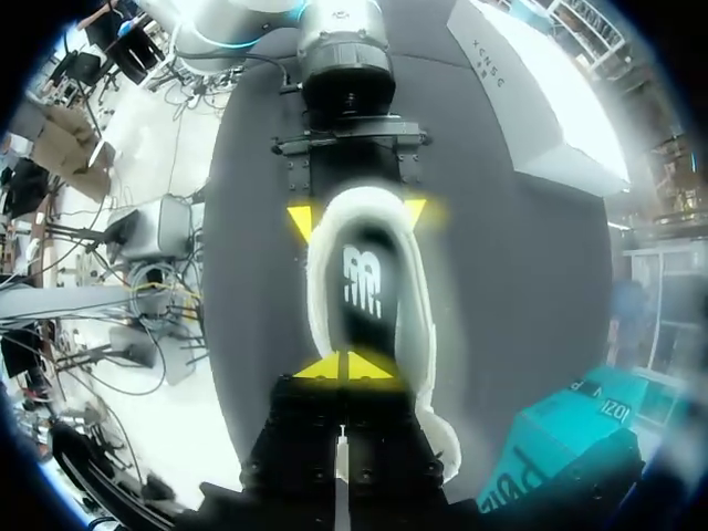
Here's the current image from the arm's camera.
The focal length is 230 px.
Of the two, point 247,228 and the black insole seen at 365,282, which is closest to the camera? The black insole seen at 365,282 is the nearer one.
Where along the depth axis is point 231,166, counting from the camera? Approximately 23.2 centimeters.
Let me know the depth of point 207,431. It's roughly 96.6 centimeters from the lens.
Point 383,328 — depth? Around 18.8 centimeters.
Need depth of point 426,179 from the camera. Close to 23.2 centimeters.
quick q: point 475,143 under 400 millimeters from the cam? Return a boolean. True
